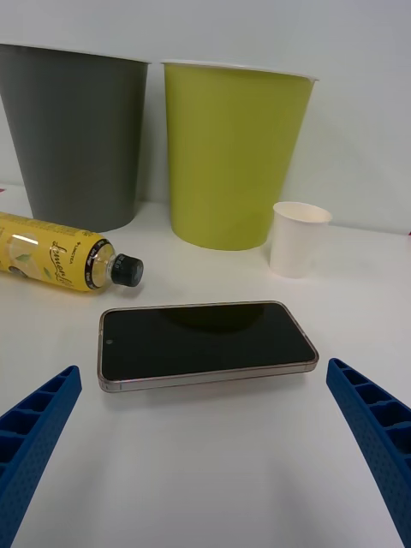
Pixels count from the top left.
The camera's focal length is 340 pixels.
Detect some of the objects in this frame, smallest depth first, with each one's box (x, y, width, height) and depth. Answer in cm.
- black smartphone: [98, 301, 221, 91], 24.4 cm
- yellow lemonade bottle: [0, 212, 143, 80], 32.7 cm
- white paper cup: [270, 202, 62, 76], 39.1 cm
- green trash bin: [164, 61, 152, 189], 39.2 cm
- dark gray trash bin: [0, 45, 148, 187], 40.3 cm

